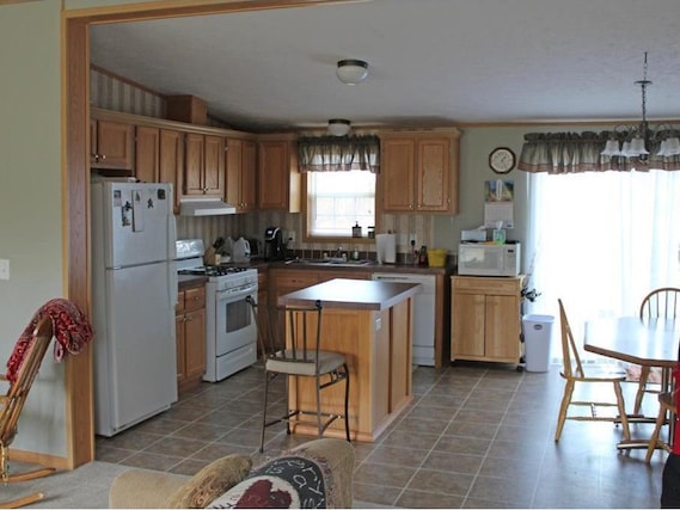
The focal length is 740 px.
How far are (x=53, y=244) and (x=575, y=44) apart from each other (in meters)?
3.23

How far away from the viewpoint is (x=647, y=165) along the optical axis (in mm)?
6586

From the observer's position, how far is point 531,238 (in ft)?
23.2

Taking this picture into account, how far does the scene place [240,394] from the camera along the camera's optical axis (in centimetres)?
577

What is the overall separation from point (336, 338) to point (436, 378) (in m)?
1.95

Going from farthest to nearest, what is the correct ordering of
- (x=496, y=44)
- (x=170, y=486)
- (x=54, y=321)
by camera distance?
(x=496, y=44), (x=54, y=321), (x=170, y=486)

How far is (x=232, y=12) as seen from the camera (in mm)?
3704

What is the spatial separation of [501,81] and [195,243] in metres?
3.14

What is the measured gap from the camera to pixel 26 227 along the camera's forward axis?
406cm

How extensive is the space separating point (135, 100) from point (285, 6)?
2884 mm

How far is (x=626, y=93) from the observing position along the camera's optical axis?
221 inches

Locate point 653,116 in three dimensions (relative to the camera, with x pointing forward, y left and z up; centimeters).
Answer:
(649, -272, 121)

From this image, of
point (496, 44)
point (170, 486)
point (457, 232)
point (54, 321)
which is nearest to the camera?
point (170, 486)

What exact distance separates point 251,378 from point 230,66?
101 inches

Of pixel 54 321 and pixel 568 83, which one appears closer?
pixel 54 321

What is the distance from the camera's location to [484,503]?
12.2 ft

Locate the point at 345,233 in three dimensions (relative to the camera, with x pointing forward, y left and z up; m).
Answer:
(7.81, -0.06, 0.23)

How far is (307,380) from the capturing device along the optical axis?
483cm

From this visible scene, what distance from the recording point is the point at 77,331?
3.82 meters

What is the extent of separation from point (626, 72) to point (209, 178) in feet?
11.6

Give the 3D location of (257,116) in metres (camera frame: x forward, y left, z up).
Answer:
(7.15, 0.79, 1.33)

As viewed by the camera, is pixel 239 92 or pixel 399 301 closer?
pixel 399 301

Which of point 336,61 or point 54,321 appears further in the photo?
point 336,61
